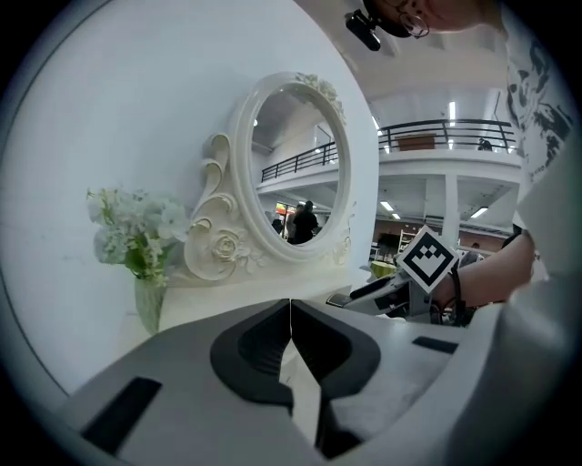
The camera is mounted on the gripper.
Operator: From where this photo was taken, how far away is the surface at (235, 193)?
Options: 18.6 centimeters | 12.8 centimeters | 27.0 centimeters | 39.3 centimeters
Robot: 27.0 centimeters
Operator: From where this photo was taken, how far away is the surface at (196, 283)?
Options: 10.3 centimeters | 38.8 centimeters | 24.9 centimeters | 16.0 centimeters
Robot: 24.9 centimeters
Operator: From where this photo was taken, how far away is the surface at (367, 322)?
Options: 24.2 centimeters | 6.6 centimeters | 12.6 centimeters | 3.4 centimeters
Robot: 6.6 centimeters
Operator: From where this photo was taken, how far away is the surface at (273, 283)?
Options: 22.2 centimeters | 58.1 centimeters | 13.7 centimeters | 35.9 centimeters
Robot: 35.9 centimeters
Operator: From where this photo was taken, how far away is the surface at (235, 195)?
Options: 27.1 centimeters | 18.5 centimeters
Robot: 27.1 centimeters
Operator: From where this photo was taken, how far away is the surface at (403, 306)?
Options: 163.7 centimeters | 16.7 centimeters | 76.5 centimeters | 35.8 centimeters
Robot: 16.7 centimeters
